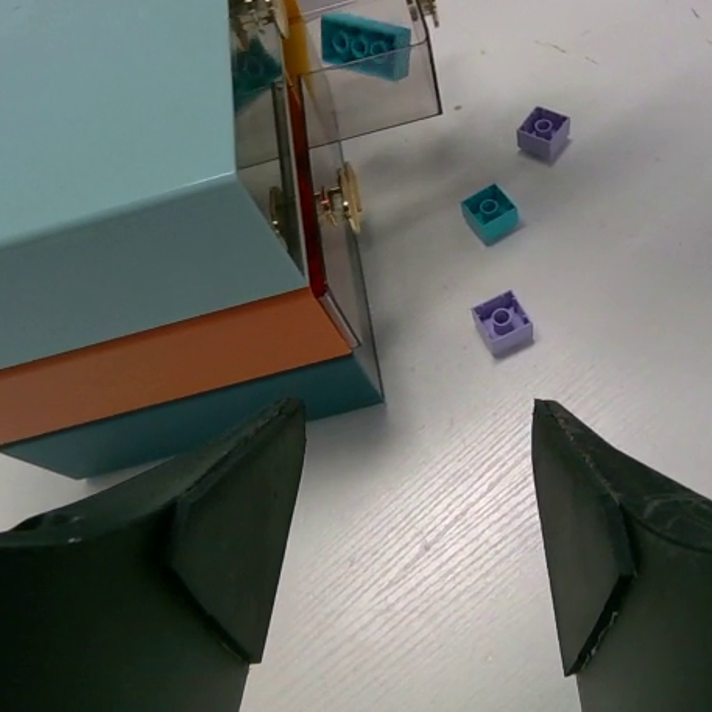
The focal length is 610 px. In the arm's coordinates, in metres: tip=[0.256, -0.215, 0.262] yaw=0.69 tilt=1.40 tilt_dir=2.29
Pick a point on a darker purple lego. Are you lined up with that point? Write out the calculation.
Darker purple lego: at (544, 134)
Where the gripper would land, going straight down: (490, 577)
Offset right in the image: about 0.058 m
Offset up in the image: about 0.332 m
Image right, in the arm's axes = (cos(yaw), sin(yaw)) = (cos(0.69), sin(0.69)) = (0.771, 0.637)
Image up, in the arm's axes = (-sin(yaw), cos(yaw)) = (-0.637, 0.771)
Move = offset right * image right + offset up * image up = 0.058 * (0.771, 0.637) + 0.332 * (-0.637, 0.771) = (-0.167, 0.293) m
New position = tip + move = (0.256, -0.215) + (-0.167, 0.293) = (0.089, 0.078) m
Distance to move = sqrt((-0.167)^2 + 0.293^2) = 0.337 m
Lined up (within 0.02 m)? 0.337 >= 0.02, so no
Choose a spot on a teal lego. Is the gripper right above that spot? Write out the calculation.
Teal lego: at (491, 212)
Where the gripper would land, going straight down: (490, 577)
Offset right in the image: about 0.012 m
Offset up in the image: about 0.255 m
Image right, in the arm's axes = (cos(yaw), sin(yaw)) = (cos(0.69), sin(0.69)) = (0.771, 0.637)
Image up, in the arm's axes = (-sin(yaw), cos(yaw)) = (-0.637, 0.771)
Move = offset right * image right + offset up * image up = 0.012 * (0.771, 0.637) + 0.255 * (-0.637, 0.771) = (-0.153, 0.204) m
New position = tip + move = (0.256, -0.215) + (-0.153, 0.204) = (0.103, -0.011) m
Distance to move = sqrt((-0.153)^2 + 0.204^2) = 0.255 m
Lined up (within 0.02 m)? 0.255 >= 0.02, so no
